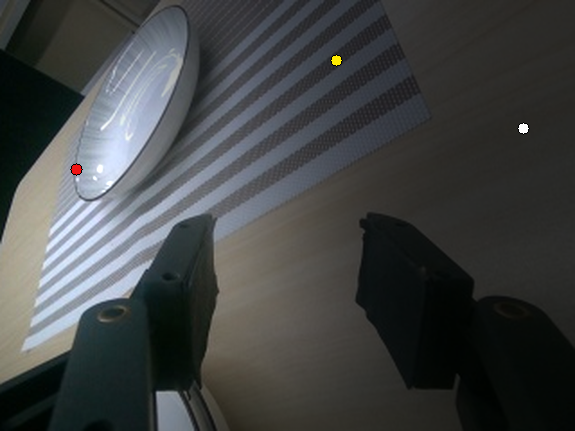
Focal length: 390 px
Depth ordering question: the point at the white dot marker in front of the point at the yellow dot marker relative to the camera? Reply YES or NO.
YES.

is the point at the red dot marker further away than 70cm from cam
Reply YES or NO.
NO.

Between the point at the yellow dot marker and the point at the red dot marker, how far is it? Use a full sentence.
The Euclidean distance from the point at the red dot marker to the point at the yellow dot marker measures 27.7cm.

